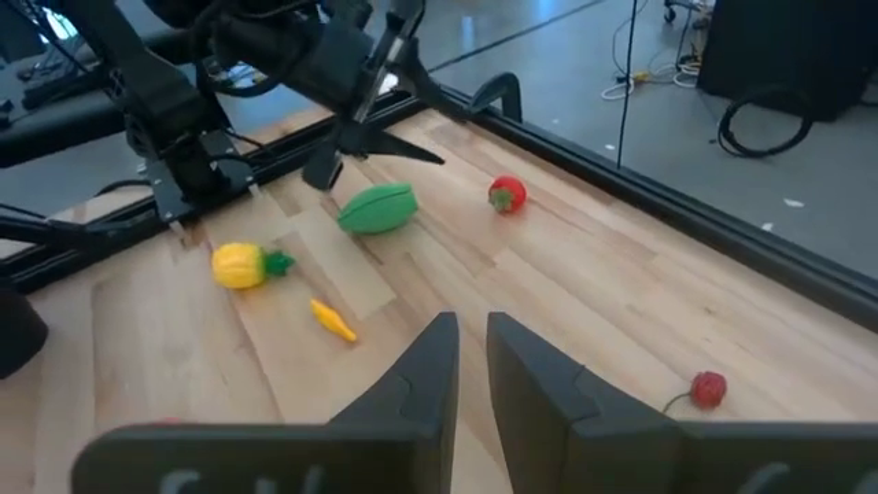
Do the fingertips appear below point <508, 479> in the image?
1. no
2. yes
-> 1.
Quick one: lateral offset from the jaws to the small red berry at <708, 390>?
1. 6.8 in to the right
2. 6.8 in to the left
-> 1.
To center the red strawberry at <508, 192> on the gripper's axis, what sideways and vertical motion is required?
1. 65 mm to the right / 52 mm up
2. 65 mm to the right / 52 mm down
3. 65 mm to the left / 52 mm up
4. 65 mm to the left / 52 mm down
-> 2.
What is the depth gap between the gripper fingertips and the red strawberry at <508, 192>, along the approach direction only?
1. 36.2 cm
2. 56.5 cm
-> 1.
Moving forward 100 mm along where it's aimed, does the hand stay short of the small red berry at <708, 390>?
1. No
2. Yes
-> 2.
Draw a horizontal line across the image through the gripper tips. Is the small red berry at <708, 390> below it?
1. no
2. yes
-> 2.
